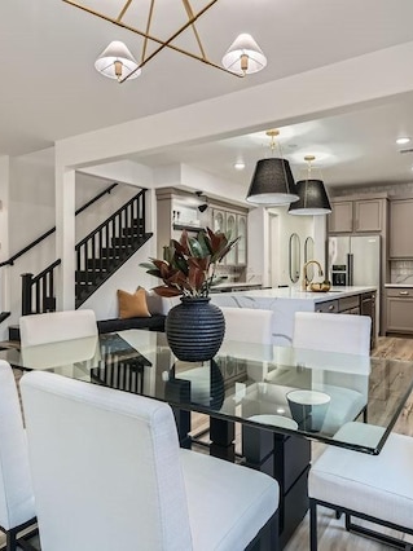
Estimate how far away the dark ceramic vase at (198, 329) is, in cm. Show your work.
Opposite edges: (195, 297), (195, 362)
Actual size ≈ 31.9 cm
Apparent size = 362 - 297 = 65 px
Focal length ≈ 410 px
Distance = focal length × actual size / apparent size = 410 × 31.9 / 65 = 201.2 cm
